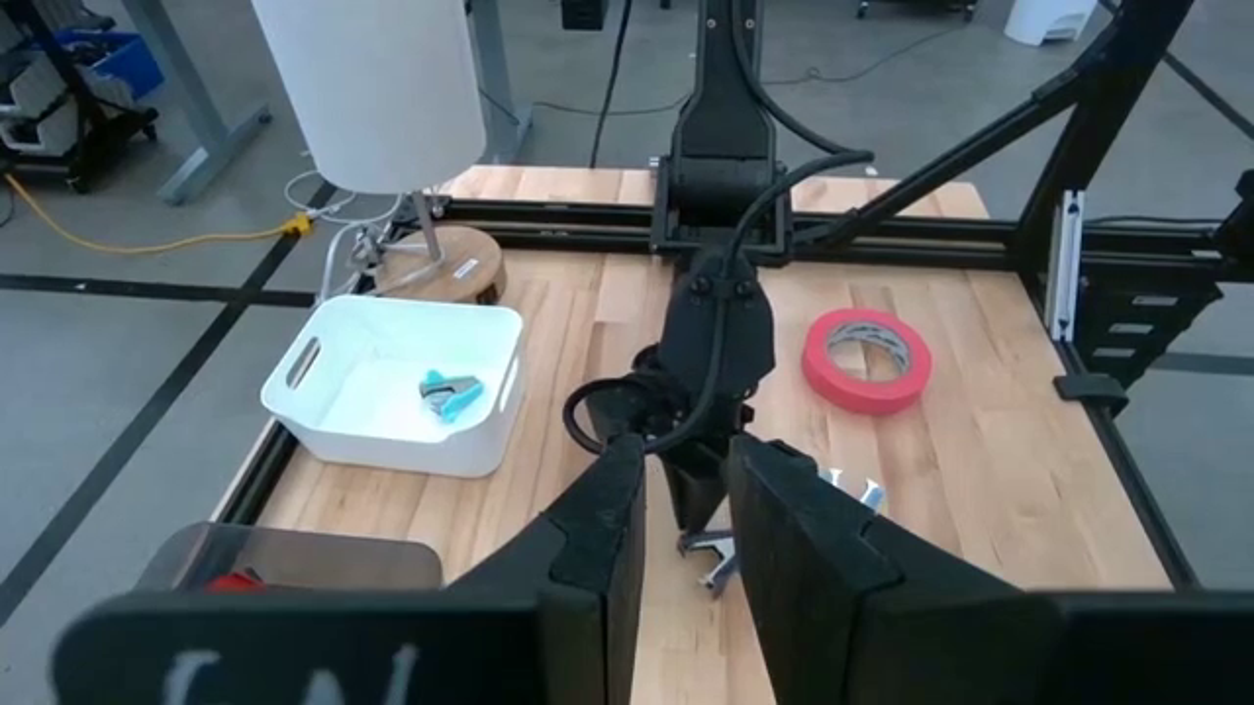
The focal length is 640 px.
Operator: Not the length, the width: how wide is the red tape roll at (851, 324)?
Robot: ~11.6 centimetres
Operator: How distant is the red tape roll at (851, 324) from the white bin at (341, 394)?
Robot: ~50.3 centimetres
Operator: Please report the distance between the lens and the white bin at (341, 394).
Robot: ~59.8 centimetres
